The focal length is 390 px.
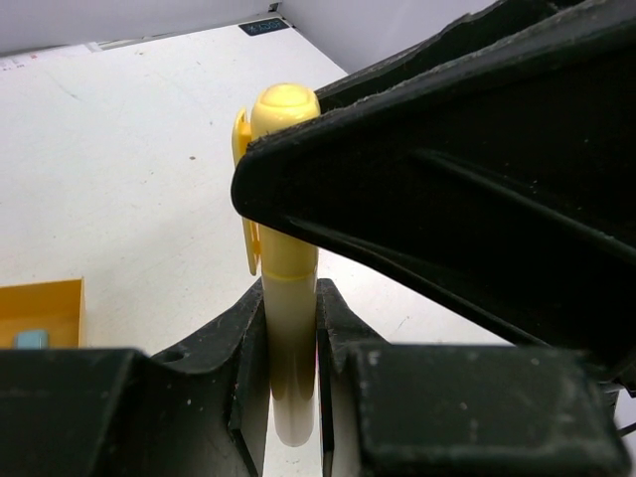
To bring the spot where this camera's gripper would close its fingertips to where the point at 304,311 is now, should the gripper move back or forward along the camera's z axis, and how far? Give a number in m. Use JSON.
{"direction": "back", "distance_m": 0.048}

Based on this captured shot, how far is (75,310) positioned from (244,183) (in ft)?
1.070

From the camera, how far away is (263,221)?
76 millimetres

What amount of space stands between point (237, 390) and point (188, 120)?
510 millimetres

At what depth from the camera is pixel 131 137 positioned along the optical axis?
46.9cm

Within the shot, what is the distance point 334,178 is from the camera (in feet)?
0.231

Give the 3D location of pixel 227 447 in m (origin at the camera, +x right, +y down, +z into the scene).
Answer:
(-0.014, 0.035, 0.066)

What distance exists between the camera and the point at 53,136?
431 mm

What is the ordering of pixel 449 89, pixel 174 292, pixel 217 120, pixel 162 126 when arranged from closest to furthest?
pixel 449 89
pixel 174 292
pixel 162 126
pixel 217 120

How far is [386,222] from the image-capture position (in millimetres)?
73

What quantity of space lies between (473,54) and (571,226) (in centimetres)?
3.3

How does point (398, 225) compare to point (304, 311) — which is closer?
point (398, 225)

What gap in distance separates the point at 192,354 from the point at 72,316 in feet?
1.046

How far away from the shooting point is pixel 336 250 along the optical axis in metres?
0.078

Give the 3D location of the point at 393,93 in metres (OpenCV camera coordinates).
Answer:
(0.014, -0.025, 0.064)

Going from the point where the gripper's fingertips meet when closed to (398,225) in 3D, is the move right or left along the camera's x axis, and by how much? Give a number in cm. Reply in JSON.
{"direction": "right", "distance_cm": 2.2}

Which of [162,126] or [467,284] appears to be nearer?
[467,284]

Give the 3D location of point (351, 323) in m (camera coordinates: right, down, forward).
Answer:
(0.010, 0.020, 0.096)

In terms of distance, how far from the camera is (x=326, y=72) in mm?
705

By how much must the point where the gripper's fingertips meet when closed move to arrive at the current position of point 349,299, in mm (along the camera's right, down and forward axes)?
(50, 50, 304)

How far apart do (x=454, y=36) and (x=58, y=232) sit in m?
0.402

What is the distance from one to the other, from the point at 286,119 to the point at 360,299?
15.71 inches

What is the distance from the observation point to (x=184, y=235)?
16.68 inches

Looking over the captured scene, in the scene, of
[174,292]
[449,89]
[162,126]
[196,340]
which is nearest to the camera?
[449,89]

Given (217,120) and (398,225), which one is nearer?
(398,225)

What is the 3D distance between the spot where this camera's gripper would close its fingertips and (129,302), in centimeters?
27.4

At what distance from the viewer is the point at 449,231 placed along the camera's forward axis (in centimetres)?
7.1
